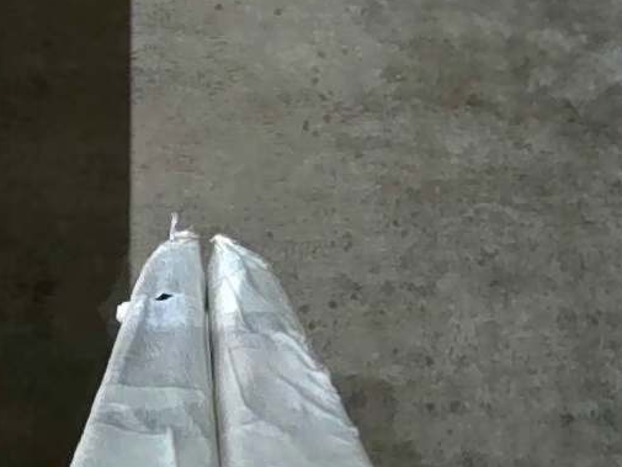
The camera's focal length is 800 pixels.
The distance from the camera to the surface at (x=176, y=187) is sixty-eight centimetres.
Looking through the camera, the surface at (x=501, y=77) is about eighty centimetres away.
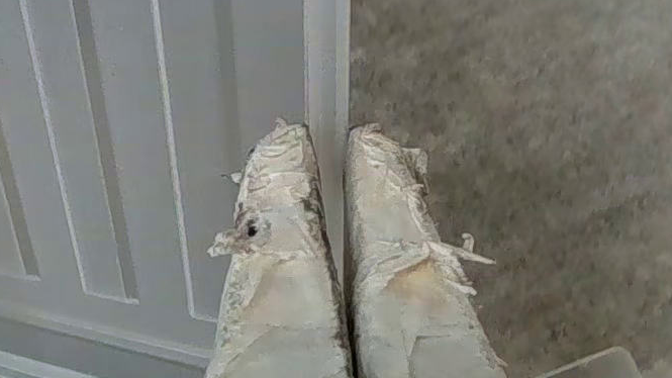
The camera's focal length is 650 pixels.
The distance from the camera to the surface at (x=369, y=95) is seventy-one centimetres.
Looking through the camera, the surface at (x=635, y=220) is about sixty-eight centimetres away.
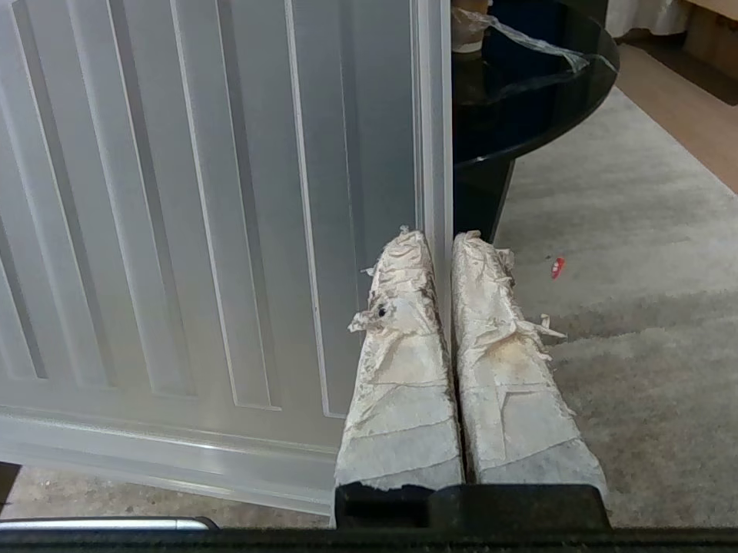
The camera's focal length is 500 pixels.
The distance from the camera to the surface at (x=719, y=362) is eighty-two centimetres.
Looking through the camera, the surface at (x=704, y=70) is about one hundred sixty-six centimetres away.
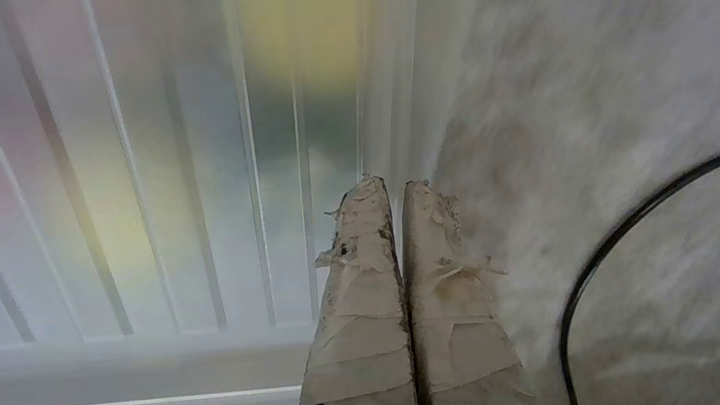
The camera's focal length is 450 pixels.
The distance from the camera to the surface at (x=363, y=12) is twenty centimetres.
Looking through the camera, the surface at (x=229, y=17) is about nineteen centimetres away.
